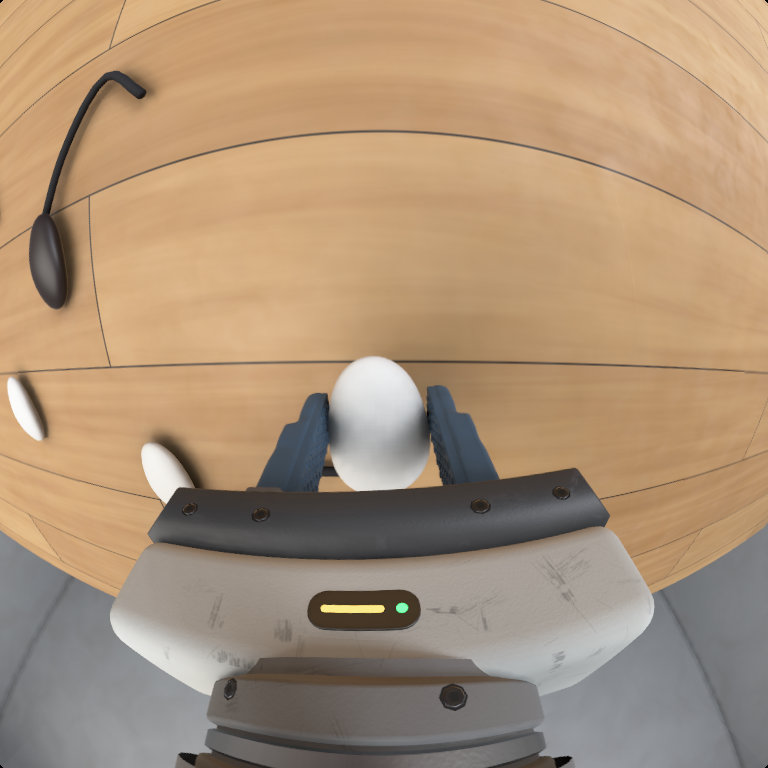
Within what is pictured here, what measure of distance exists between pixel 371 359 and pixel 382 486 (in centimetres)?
6.6

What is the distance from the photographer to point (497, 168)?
153 millimetres

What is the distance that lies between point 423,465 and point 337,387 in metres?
0.06

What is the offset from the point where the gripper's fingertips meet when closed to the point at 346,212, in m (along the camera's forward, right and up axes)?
(0.001, -0.018, 0.108)

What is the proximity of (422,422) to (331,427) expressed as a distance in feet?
0.14

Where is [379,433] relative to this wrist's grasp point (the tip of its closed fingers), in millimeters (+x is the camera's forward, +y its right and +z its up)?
(-23, 1, -10)

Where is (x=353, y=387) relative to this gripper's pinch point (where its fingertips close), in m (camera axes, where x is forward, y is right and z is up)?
(-0.028, -0.010, 0.010)

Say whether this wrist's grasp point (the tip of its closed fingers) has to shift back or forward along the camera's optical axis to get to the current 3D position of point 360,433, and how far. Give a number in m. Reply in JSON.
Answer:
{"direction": "back", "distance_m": 0.023}

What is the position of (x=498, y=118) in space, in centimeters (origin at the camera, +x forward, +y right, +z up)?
(13.9, 6.7, 15.6)

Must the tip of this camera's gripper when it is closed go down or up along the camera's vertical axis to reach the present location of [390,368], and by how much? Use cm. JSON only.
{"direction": "up", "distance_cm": 1.8}

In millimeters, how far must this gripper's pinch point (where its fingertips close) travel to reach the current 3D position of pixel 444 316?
70

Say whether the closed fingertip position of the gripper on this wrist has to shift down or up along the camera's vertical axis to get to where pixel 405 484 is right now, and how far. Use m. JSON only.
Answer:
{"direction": "down", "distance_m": 0.040}

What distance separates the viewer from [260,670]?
0.03 meters

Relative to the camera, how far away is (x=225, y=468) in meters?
0.24

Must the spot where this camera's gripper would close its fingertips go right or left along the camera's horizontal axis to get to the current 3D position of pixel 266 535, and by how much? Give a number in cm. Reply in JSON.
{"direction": "left", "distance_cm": 2.3}

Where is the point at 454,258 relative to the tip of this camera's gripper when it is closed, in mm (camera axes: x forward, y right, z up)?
(12, 44, 84)

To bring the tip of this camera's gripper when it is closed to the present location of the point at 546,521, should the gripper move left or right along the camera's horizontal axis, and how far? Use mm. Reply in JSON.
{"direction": "right", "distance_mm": 38}

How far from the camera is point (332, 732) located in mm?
22

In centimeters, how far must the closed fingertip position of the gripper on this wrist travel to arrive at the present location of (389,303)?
6.3

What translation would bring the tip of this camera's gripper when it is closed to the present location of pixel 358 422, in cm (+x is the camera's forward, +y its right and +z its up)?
(-2.5, -0.8, -0.5)
